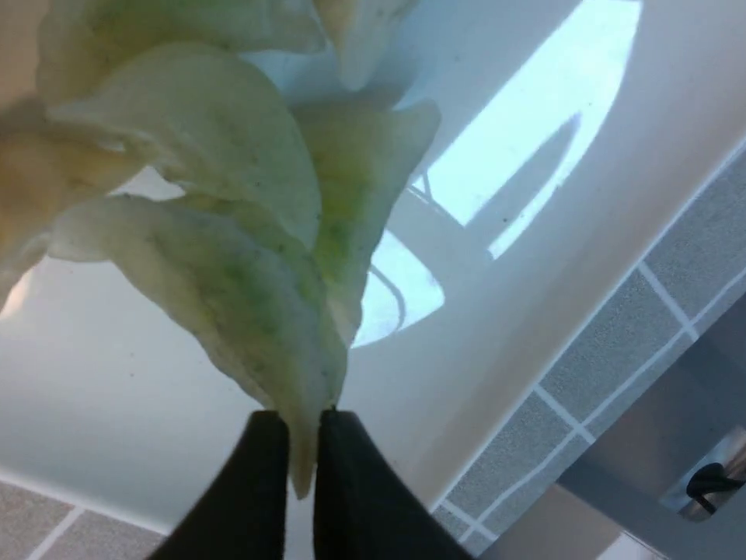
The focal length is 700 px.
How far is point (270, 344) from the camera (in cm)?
12.4
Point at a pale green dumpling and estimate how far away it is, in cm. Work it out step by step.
Location: (189, 106)
Edge pixels: (177, 185), (243, 61)
Size in pixels = √((243 − 177)² + (185 − 61)²) = 140 px
Physical size ≈ 2.5 cm
Depth = focal length × physical size / size in pixels = 700 × 2.5 / 140 = 12.5 cm
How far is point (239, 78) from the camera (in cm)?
12.2
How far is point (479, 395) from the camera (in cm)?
19.7
